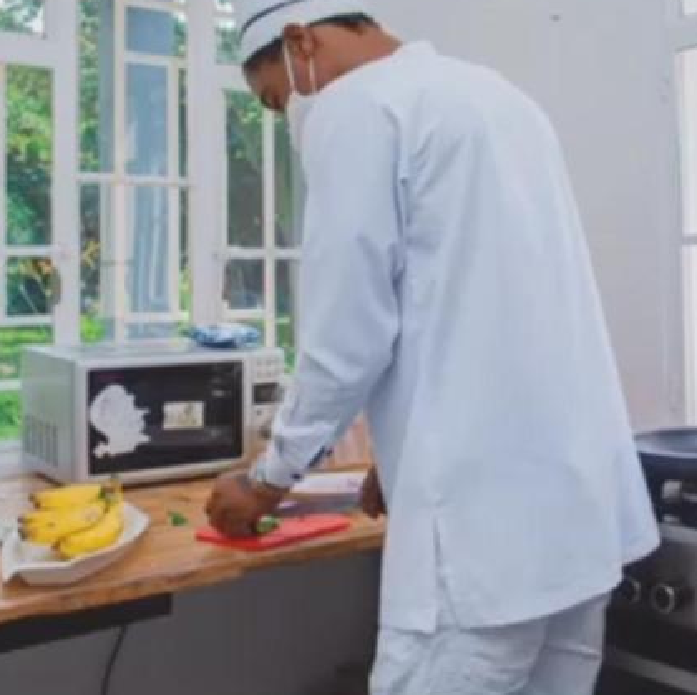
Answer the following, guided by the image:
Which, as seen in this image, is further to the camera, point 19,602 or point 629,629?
point 629,629

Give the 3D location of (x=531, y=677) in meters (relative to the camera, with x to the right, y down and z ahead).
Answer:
(0.23, 0.41, 1.33)

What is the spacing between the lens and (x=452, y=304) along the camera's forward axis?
48.1 inches

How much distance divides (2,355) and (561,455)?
1679 mm

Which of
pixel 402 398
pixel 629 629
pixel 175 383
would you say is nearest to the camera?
pixel 402 398

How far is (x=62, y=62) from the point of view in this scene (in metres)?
2.52

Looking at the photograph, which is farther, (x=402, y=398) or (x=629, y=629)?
(x=629, y=629)

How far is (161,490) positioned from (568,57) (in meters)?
1.59

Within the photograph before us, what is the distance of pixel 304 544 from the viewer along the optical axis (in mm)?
1692

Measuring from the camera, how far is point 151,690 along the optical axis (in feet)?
8.63

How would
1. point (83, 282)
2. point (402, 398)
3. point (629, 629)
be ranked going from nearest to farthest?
point (402, 398) → point (629, 629) → point (83, 282)

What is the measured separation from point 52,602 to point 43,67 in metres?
1.50

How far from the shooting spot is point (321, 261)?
1.23 m

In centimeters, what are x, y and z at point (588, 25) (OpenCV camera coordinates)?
(64, -86, 275)

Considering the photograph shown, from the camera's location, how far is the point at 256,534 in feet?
5.58

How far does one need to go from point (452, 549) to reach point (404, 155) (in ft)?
1.50

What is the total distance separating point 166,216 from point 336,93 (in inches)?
62.2

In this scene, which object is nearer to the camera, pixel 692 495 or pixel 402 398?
pixel 402 398

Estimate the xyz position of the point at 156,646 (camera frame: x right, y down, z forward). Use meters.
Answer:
(-0.47, 0.73, 2.64)

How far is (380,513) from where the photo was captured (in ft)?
5.80

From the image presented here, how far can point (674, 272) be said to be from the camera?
261cm

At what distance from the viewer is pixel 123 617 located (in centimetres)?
158

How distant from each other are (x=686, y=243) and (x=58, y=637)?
5.85 feet
